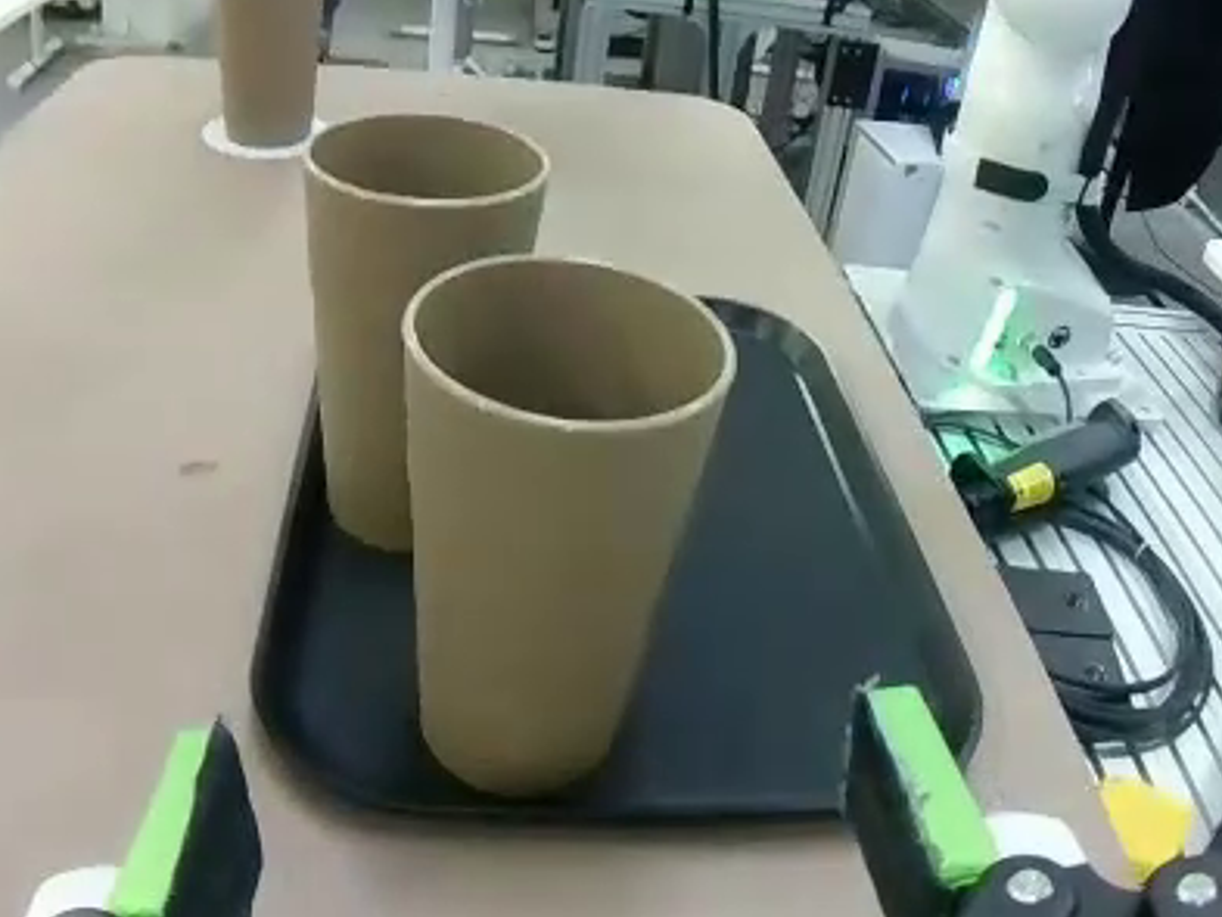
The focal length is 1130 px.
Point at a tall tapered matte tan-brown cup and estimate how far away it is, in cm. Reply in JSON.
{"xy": [567, 383], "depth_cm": 34.4}
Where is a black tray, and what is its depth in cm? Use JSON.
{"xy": [800, 595], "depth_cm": 44.7}
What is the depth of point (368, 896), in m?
0.31
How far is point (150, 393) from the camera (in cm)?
51.6
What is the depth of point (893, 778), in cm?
12.1
